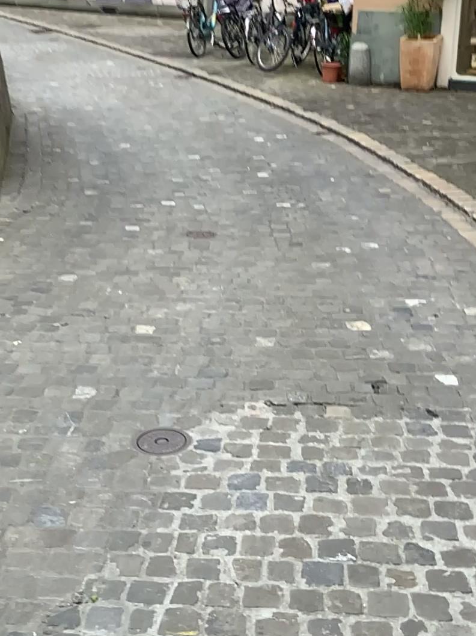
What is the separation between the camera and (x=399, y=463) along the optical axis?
2956 mm

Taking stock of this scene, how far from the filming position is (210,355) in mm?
3774

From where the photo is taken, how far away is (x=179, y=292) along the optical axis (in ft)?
14.7

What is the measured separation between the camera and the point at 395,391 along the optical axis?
11.4 ft

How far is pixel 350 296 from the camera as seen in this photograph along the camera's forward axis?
4.41 metres

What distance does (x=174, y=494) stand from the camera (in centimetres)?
279

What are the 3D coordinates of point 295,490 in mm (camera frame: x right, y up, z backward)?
(165, -492, -2809)

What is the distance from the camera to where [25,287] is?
4.49m

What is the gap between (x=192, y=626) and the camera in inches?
88.7

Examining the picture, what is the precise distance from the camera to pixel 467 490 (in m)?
2.80

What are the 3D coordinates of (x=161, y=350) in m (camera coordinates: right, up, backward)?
(-0.31, -0.13, -3.81)

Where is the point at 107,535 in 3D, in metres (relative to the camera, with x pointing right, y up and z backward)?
(-0.35, -0.58, -2.59)
